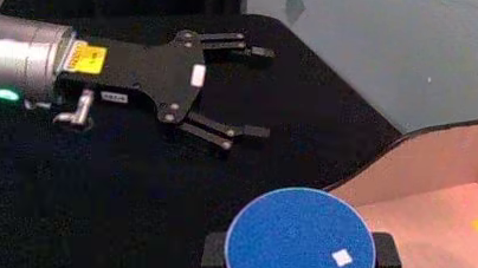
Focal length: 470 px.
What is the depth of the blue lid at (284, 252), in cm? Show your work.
True span ≈ 4.6 cm
Edges: (225, 252), (374, 252)
Span in pixels = 374 - 225 = 149 px
Depth = focal length * true span / span in pixels = 470 * 4.6 / 149 = 14.5 cm
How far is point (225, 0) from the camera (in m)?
0.97
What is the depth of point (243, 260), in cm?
14.3
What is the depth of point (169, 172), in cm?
44.9
